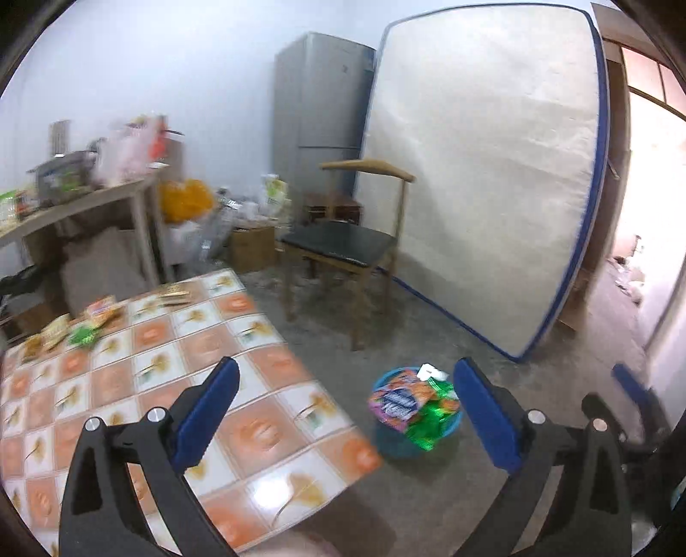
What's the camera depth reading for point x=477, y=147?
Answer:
99.4 cm
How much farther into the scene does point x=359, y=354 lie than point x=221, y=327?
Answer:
61.1 cm
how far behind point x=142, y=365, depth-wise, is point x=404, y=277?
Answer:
121.5 cm
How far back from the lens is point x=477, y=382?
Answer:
8.5 cm
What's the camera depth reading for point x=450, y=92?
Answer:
100.6 cm
